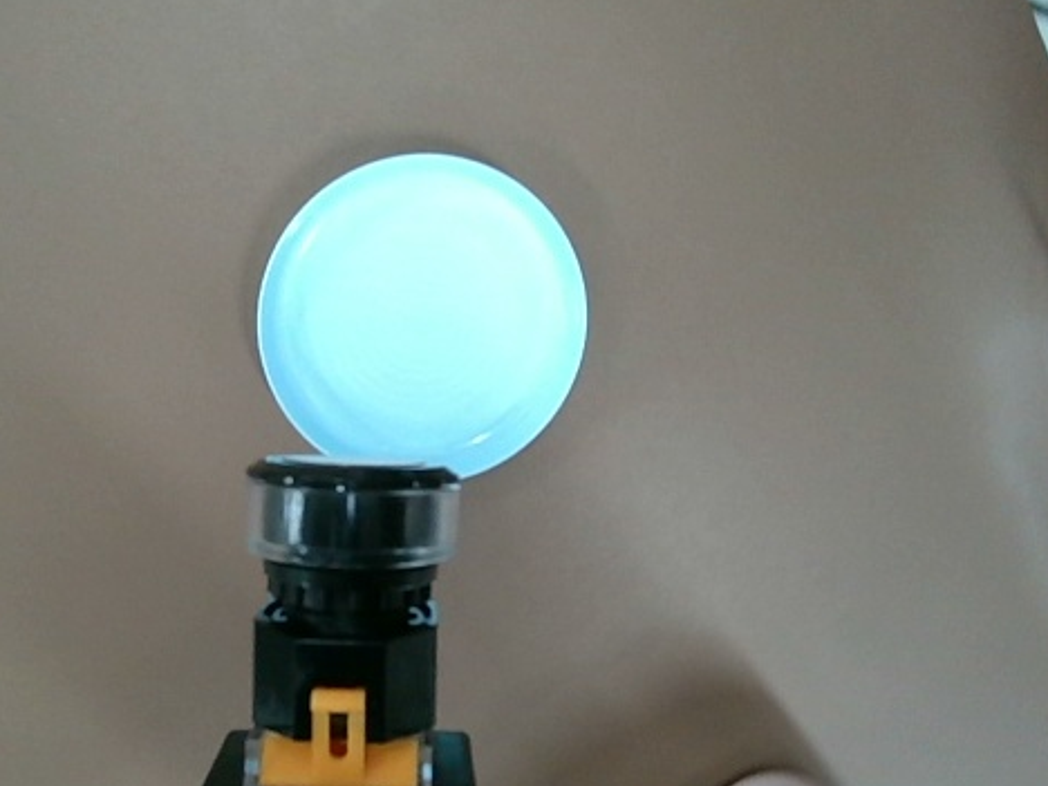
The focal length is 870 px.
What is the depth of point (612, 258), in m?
0.502
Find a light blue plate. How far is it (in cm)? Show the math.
Location: (424, 289)
Edges: (262, 284), (584, 336)
Size in pixels = √((584 − 262)² + (336 − 284)²) = 326 px
Physical size ≈ 18.5 cm
Distance from the camera = focal length × physical size / size in pixels = 870 × 18.5 / 326 = 49.4 cm
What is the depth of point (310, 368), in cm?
50.7
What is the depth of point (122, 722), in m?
0.586
